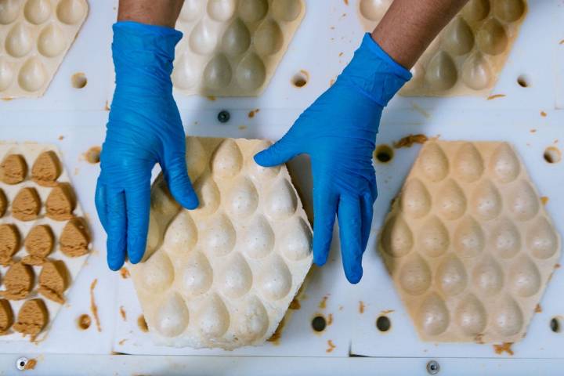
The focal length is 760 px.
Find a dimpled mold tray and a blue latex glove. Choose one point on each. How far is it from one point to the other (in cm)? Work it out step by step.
Dimpled mold tray: at (223, 250), depth: about 74.2 cm
Blue latex glove: at (344, 151), depth: about 73.2 cm
Offset in the image plane: about 15.1 cm
Depth offset = 74.2 - 73.2 = 1.0 cm
Distance = sqrt(offset in the image plane^2 + depth offset^2) = sqrt(15.1^2 + 1.0^2) = 15.1 cm
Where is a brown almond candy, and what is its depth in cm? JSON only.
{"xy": [53, 280], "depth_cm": 77.3}
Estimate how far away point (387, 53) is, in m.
0.721
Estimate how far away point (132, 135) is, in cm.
72.9
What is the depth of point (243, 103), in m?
0.814
